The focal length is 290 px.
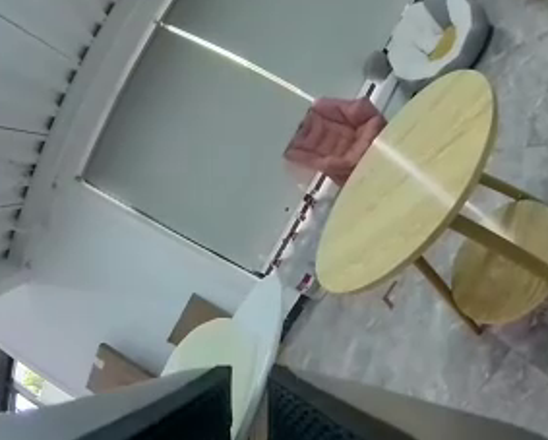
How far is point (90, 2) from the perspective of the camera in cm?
182.0

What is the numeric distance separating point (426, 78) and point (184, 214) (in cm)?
231.7

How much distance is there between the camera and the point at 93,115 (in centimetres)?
236.1

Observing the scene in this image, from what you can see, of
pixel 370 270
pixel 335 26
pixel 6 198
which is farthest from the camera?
pixel 335 26

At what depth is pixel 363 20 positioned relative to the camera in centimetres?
249.5

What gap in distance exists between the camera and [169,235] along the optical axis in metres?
2.571

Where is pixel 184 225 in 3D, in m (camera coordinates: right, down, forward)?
(-0.829, 0.052, 2.656)

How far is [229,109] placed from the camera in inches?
100.80

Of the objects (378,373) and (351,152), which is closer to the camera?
(378,373)

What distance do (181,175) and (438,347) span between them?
235.1cm

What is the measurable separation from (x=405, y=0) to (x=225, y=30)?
1.827 m

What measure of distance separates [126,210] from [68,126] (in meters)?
0.936

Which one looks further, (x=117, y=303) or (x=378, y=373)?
(x=117, y=303)

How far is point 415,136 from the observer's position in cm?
62.3

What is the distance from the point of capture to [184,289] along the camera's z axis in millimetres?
2613

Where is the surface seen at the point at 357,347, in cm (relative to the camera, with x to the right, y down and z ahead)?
(48.7, 73.2, 159.3)

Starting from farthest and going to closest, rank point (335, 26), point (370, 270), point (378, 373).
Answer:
point (335, 26) > point (378, 373) > point (370, 270)

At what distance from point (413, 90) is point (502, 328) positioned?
80.30 inches

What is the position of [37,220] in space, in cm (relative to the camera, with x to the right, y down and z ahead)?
(-226.8, -1.1, 233.4)

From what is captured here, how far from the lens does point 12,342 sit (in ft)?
8.300

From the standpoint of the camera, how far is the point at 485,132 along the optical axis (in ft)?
1.273

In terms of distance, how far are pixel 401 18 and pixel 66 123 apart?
124.14 inches

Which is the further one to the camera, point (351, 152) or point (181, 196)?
point (181, 196)
